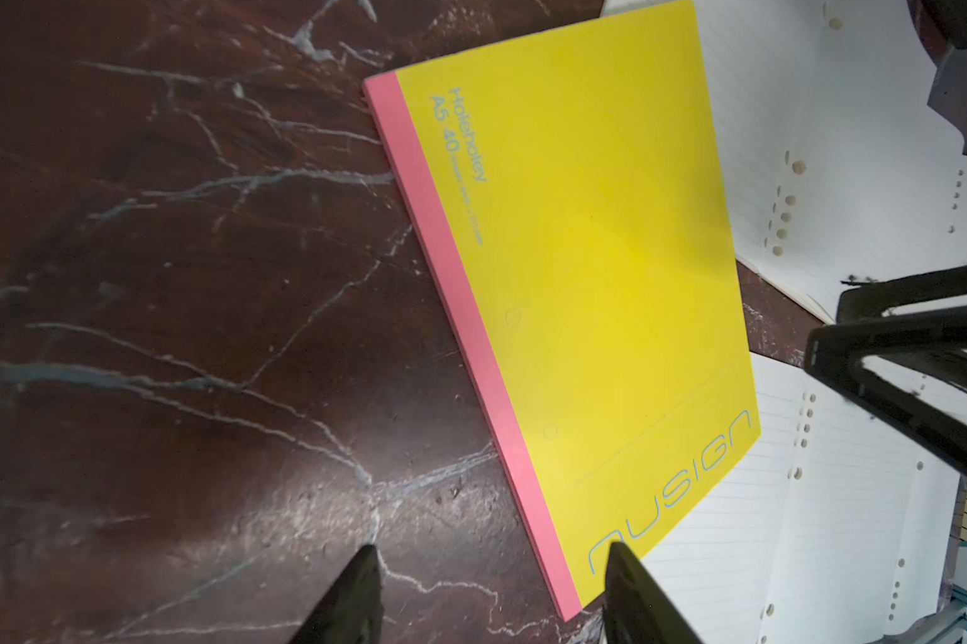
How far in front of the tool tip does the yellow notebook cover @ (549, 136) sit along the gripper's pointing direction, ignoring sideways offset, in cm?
Approximately 10.6 centimeters.

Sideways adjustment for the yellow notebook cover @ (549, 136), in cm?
Roughly 2.2 centimeters right.

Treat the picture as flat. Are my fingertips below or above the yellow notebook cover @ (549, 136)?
In the picture, the fingertips are below the yellow notebook cover @ (549, 136).

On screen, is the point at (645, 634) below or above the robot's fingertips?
The point at (645, 634) appears below the robot's fingertips in the photo.

